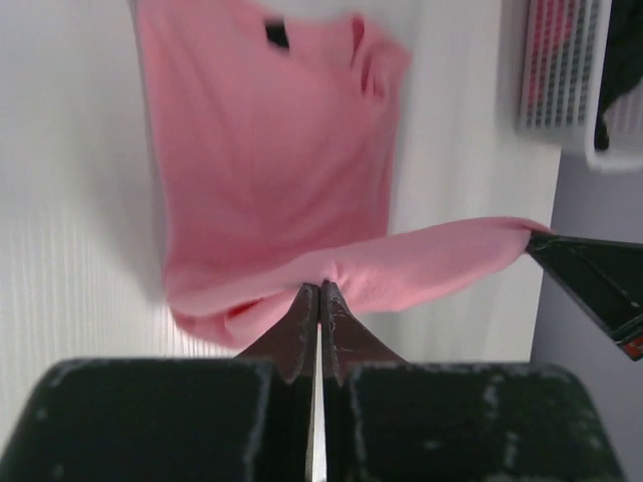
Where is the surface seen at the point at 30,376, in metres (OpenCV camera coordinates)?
(-0.173, 0.081, 0.231)

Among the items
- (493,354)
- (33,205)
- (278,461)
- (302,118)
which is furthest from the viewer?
(493,354)

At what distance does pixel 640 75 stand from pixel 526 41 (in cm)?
15.7

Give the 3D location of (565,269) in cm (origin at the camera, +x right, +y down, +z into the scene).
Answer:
(16.7, 1.9, 26.3)

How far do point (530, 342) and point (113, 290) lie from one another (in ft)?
2.154

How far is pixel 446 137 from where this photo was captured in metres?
0.432

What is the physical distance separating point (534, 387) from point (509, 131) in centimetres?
55.8

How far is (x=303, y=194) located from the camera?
32.4cm

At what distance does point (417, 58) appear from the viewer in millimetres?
385

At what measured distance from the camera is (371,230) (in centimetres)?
37.8

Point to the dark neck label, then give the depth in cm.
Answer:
(276,34), 28.7 cm

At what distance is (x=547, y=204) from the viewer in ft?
2.018

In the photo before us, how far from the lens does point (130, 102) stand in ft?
0.786

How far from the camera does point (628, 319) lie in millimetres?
241

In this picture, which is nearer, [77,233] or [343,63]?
[77,233]

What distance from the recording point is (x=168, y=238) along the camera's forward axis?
0.265 metres

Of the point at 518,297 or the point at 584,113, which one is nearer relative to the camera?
the point at 584,113

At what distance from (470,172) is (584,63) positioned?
165mm
